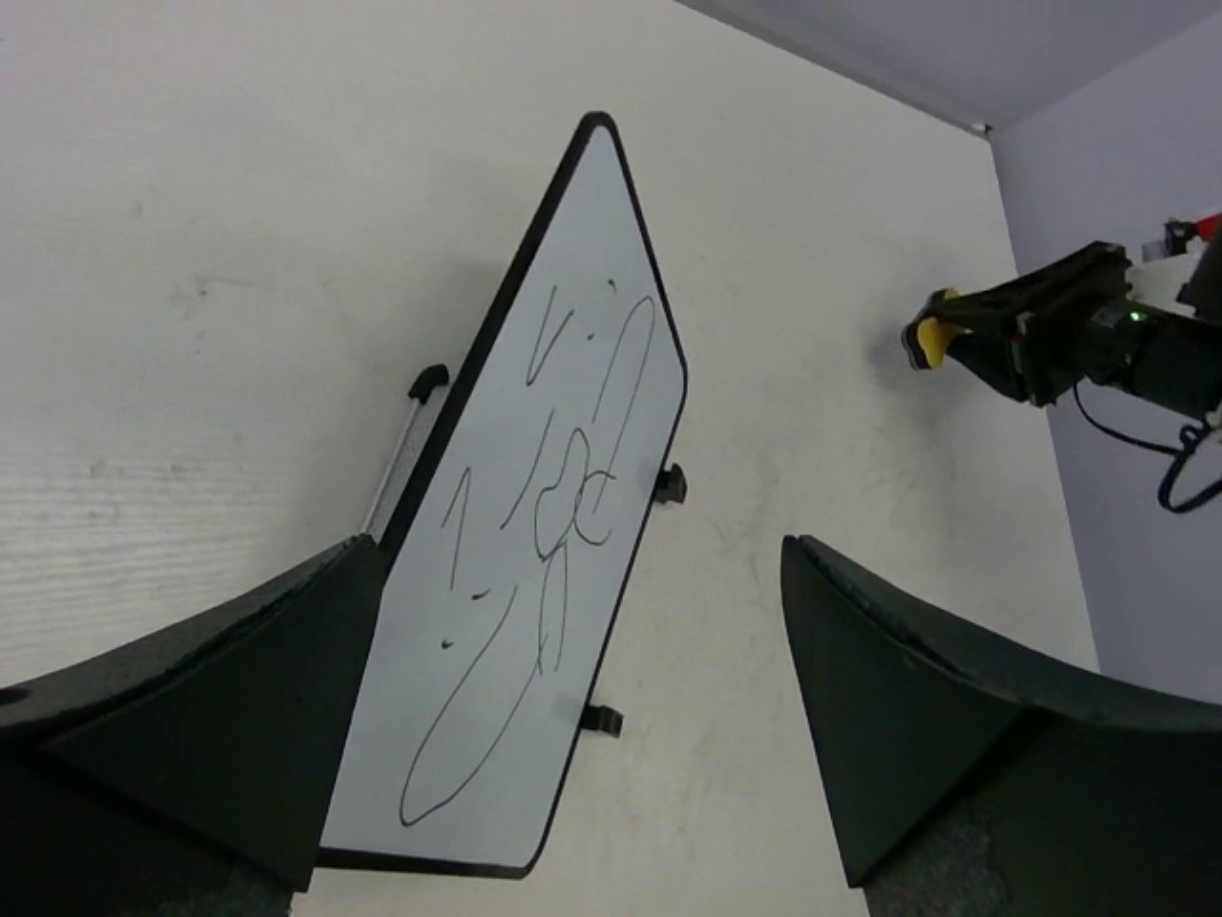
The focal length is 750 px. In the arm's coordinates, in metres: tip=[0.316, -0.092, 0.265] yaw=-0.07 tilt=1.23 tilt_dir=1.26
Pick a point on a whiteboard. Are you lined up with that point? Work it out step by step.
Whiteboard: at (524, 507)
Spot straight below the gripper: (402, 594)
Offset right in the image ~ 0.057 m
Offset up in the image ~ 0.041 m
Image right, in the arm's axes = (cos(yaw), sin(yaw)) = (cos(-0.07), sin(-0.07)) = (0.998, -0.070)
Image up, in the arm's axes = (-sin(yaw), cos(yaw)) = (0.070, 0.998)
Move = offset right * image right + offset up * image up = 0.057 * (0.998, -0.070) + 0.041 * (0.070, 0.998) = (0.060, 0.037) m
Goal = tip + move = (0.316, -0.092) + (0.060, 0.037) = (0.376, -0.055) m
Distance to move = sqrt(0.060**2 + 0.037**2) = 0.070 m
Lined up (within 0.02 m)? 0.070 >= 0.02, so no
